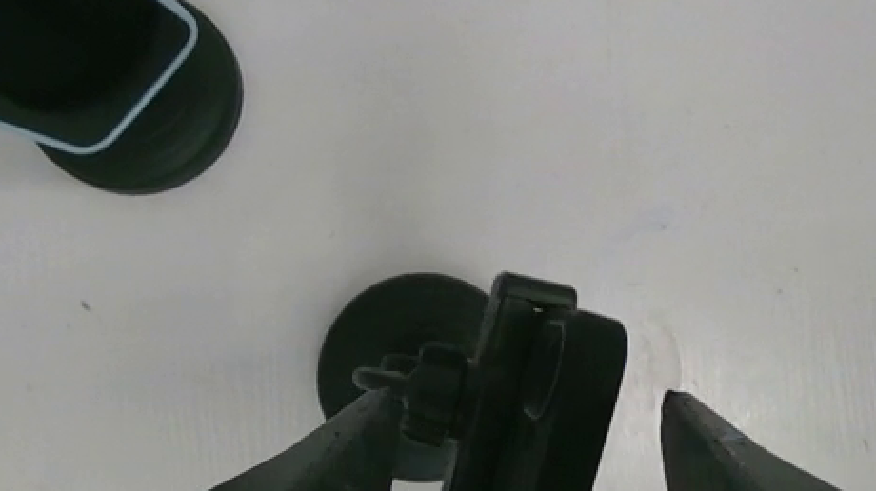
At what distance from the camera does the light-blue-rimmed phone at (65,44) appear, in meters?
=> 0.263 meters
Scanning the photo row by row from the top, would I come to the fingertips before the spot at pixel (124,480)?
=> yes
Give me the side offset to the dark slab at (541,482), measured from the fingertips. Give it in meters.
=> right 0.003 meters
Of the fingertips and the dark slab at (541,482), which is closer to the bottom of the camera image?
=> the dark slab at (541,482)
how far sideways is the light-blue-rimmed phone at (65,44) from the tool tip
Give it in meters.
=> left 0.166 meters
